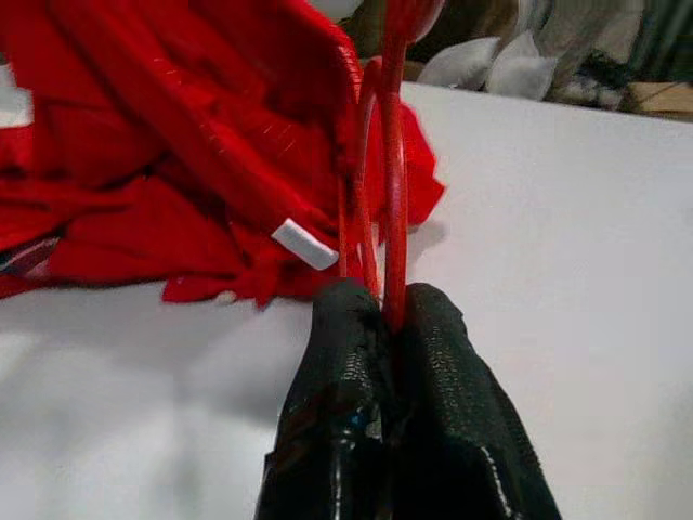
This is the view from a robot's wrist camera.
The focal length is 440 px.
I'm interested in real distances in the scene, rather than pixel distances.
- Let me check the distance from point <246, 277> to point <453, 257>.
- 0.156 metres.
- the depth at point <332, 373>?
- 0.064 metres.
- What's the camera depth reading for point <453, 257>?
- 0.329 metres.
